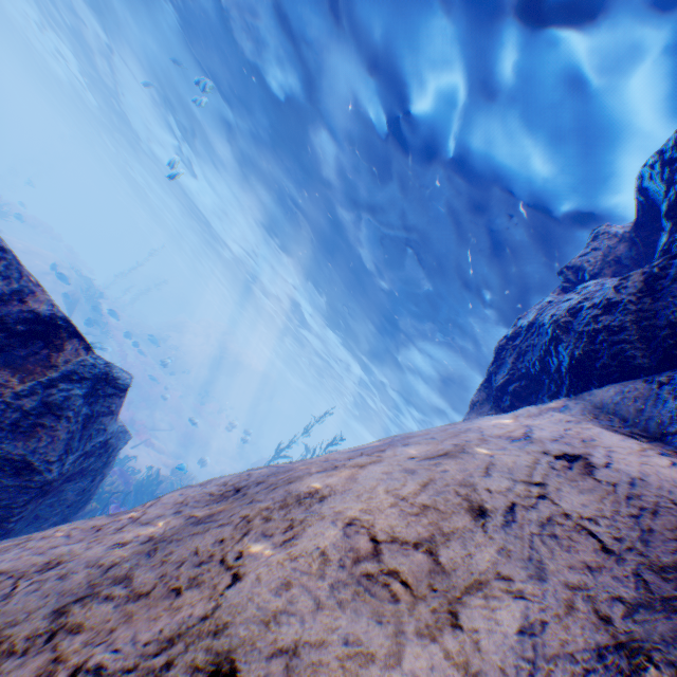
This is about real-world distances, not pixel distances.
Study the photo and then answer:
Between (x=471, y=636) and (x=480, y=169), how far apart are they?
7.80 m

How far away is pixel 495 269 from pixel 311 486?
26.7 feet

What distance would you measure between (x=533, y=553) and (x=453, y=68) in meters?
7.52

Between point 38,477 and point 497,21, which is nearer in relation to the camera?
point 38,477

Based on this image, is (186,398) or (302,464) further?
(186,398)

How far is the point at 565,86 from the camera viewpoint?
5137mm

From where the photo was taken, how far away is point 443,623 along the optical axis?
1.35 metres

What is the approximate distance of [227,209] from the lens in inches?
841

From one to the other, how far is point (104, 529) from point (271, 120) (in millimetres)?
12399

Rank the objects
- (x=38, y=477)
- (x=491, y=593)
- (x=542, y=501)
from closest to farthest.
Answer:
(x=491, y=593) → (x=542, y=501) → (x=38, y=477)

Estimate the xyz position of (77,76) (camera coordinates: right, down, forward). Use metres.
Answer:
(-20.29, -20.38, 26.34)

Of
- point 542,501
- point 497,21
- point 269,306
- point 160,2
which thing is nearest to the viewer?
point 542,501

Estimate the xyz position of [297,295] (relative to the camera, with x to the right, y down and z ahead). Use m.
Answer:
(-2.75, -2.89, 22.86)

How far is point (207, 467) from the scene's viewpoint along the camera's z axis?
2947 centimetres

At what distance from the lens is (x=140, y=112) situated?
21.0 metres

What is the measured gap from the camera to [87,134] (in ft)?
140

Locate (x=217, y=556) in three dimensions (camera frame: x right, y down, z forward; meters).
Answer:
(-0.62, 1.12, 1.74)

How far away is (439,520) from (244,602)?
98 centimetres

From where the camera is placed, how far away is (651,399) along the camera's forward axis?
2.68 m

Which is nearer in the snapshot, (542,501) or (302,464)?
(542,501)

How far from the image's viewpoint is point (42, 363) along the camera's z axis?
10.7ft

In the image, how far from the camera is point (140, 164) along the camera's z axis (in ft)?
103

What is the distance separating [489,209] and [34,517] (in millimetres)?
9445
